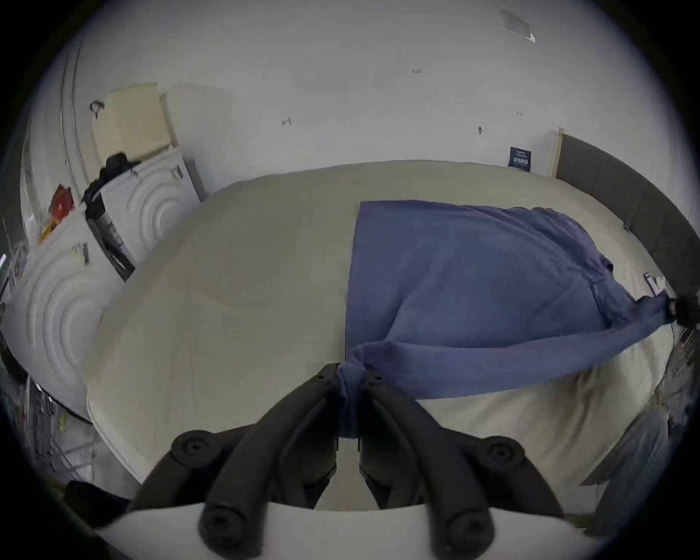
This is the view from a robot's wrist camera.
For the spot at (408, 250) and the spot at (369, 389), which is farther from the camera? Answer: The spot at (408, 250).
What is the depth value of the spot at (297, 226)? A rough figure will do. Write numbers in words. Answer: Forty-four centimetres.
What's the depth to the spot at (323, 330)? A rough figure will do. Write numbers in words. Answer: Twenty-four centimetres.
